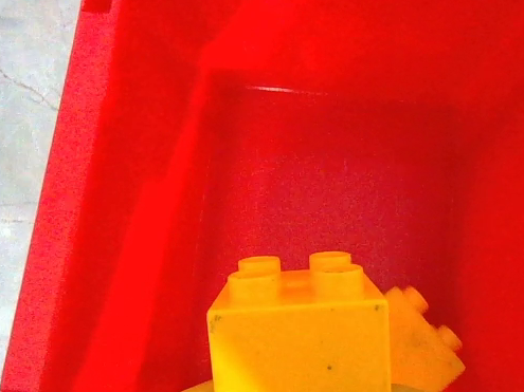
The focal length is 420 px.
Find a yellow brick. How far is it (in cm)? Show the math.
Position in the image: (300, 337)
Opposite edges: (214, 383), (388, 371)
Apparent span = sqrt((388 - 214)^2 + (383 - 371)^2) = 174 px
True span ≈ 3.0 cm
Distance from the camera = focal length * true span / apparent span = 420 * 3.0 / 174 = 7.2 cm
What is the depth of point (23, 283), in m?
0.084
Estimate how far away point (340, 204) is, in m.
0.160
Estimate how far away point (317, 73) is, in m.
0.157
